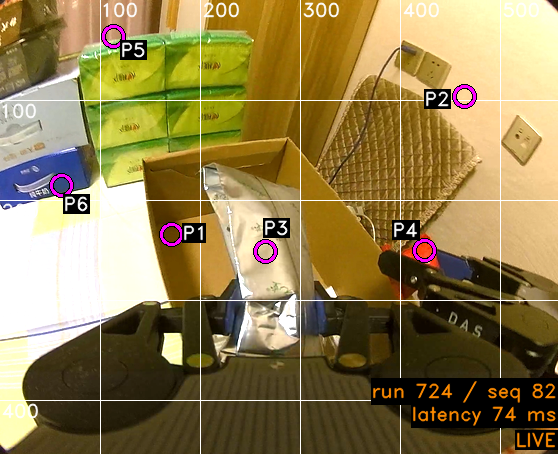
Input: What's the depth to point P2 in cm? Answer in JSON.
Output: {"value_cm": 47.5}
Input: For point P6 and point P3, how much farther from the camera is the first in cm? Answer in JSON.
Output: {"value_cm": 24.2}
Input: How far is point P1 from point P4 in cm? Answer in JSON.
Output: {"value_cm": 33.9}
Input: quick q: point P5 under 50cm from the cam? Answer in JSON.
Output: {"value": false}
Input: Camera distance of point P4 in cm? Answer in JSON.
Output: {"value_cm": 18.2}
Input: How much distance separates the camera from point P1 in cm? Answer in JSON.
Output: {"value_cm": 37.5}
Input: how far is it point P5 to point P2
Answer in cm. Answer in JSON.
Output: {"value_cm": 143.5}
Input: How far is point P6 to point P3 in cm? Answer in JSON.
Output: {"value_cm": 46.9}
